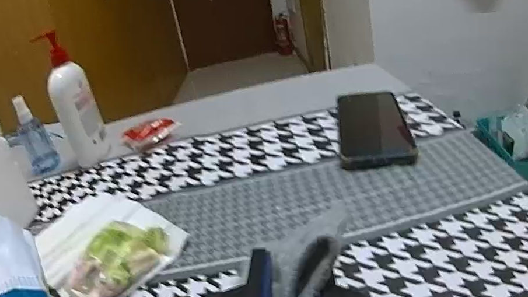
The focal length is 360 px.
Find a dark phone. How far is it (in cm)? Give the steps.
Location: (374, 132)
Opposite edges: (339, 133), (407, 126)
Span in pixels = sqrt((407 - 339)^2 + (133 - 126)^2) = 68 px
Physical span ≈ 7.5 cm
Distance from the camera = focal length * physical span / span in pixels = 360 * 7.5 / 68 = 39.7 cm
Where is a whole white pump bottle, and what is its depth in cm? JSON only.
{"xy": [70, 90], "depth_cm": 39.7}
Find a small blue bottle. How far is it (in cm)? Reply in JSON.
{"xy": [34, 137], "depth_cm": 44.3}
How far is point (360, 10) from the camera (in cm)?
136.0
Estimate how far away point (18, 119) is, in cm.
42.3
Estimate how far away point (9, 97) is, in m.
1.291
